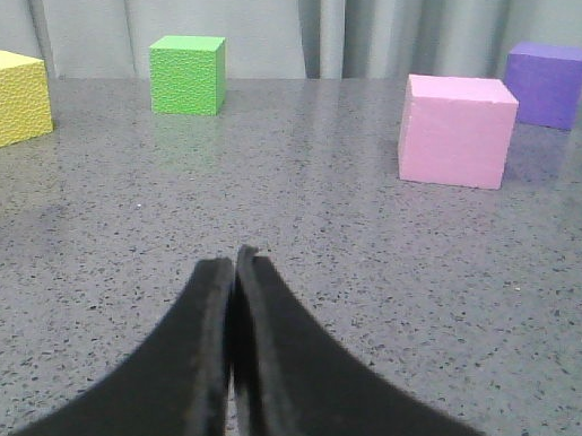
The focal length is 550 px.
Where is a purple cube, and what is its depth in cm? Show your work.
Location: (544, 75)
Edges: (538, 125), (550, 45)
Size in the image = √((550 - 538)² + (125 - 45)²) = 81 px
Physical size ≈ 7.2 cm
Depth = focal length · physical size / size in the image = 550 · 7.2 / 81 = 48.9 cm
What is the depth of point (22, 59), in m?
0.435
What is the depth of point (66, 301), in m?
0.251
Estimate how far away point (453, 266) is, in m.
0.281
